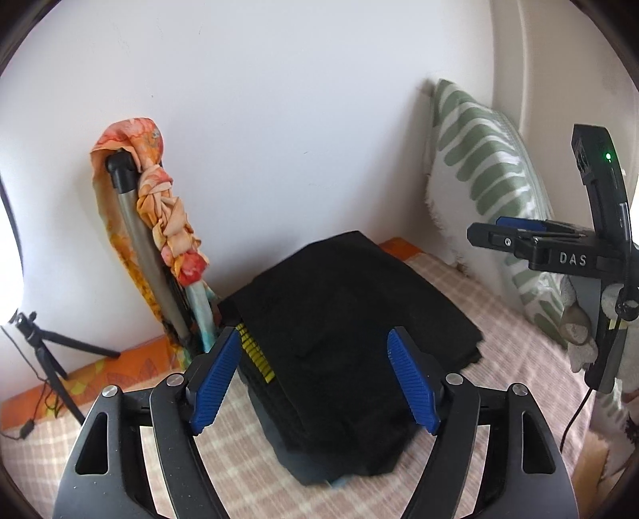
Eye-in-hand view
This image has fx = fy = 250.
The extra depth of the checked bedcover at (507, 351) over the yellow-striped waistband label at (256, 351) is 9.2 cm.
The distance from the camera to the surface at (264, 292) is 30.2 cm.
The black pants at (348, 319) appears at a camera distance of 26.3 cm.
